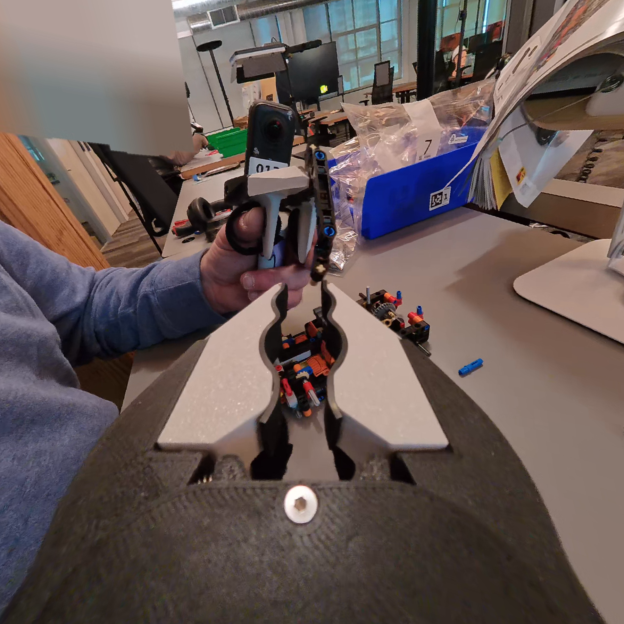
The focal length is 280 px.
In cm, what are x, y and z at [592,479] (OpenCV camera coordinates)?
(17.1, 10.2, 17.6)

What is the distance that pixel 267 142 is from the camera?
27.1 cm

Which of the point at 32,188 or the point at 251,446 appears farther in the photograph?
the point at 32,188

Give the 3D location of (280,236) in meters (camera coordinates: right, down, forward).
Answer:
(-0.029, -0.068, 0.250)

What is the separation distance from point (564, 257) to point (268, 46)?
1.76m

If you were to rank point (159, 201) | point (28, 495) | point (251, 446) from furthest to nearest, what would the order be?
point (159, 201) > point (28, 495) > point (251, 446)

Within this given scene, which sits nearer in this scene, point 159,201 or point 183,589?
point 183,589

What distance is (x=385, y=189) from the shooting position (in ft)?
1.42

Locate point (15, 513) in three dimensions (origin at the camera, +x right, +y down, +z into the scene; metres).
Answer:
(-0.166, 0.112, 0.152)

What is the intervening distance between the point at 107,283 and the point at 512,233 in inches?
22.27

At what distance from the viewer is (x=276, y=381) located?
78 millimetres

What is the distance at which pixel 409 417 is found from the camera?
0.07m

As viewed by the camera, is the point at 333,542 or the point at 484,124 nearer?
the point at 333,542

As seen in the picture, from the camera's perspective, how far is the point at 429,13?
2.496 ft

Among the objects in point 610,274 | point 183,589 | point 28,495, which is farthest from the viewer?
point 610,274

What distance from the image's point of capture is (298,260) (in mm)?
255

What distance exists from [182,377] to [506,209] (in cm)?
56.2

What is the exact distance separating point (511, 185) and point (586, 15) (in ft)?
0.55

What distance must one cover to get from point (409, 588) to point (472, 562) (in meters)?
0.01

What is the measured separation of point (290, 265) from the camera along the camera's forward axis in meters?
0.26

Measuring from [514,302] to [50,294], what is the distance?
513 mm

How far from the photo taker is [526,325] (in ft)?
0.91

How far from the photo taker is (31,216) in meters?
0.46
